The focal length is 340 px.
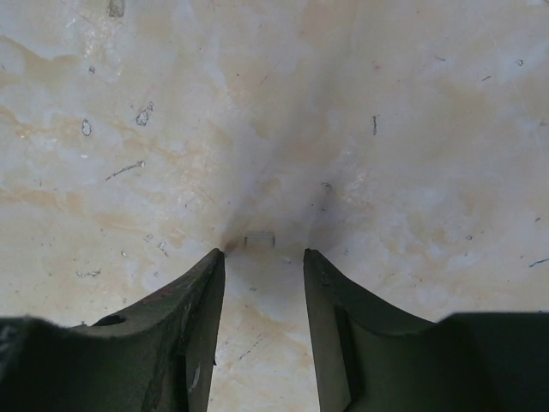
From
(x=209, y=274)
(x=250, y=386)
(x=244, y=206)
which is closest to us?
(x=209, y=274)

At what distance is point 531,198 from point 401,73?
0.256 feet

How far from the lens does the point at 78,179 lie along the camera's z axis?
14.3 centimetres

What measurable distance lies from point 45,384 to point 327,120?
4.70 inches

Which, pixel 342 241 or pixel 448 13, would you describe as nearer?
pixel 448 13

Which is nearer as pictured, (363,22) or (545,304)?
(363,22)

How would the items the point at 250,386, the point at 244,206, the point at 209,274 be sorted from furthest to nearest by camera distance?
the point at 250,386 → the point at 244,206 → the point at 209,274

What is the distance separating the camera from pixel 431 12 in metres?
0.117

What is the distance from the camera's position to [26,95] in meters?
0.131

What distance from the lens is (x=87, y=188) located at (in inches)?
5.67

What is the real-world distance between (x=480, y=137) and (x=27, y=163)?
7.35 inches

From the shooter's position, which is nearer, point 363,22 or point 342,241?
point 363,22

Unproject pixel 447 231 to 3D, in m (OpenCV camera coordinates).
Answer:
(0.076, 0.010, 0.146)

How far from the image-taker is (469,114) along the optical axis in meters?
0.129

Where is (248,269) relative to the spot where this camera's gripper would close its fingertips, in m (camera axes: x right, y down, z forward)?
(-0.008, 0.008, 0.006)

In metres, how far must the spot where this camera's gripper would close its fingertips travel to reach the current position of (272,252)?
0.004

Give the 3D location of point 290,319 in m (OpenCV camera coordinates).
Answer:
(0.008, 0.054, 0.164)

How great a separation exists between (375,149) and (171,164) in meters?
0.083

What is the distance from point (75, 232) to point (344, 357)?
135mm

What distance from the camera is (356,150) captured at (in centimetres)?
13.5

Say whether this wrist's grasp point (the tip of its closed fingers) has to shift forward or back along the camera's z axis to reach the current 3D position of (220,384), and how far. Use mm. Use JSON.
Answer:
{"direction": "forward", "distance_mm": 31}

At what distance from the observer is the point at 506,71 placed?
0.123m

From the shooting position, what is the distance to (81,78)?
0.422 ft

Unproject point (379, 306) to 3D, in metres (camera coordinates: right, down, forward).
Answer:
(0.026, 0.024, 0.083)

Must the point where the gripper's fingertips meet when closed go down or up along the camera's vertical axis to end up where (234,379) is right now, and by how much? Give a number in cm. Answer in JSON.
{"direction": "down", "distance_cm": 7.2}

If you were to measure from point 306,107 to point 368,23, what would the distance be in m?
0.036

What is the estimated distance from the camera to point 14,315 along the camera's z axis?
169mm
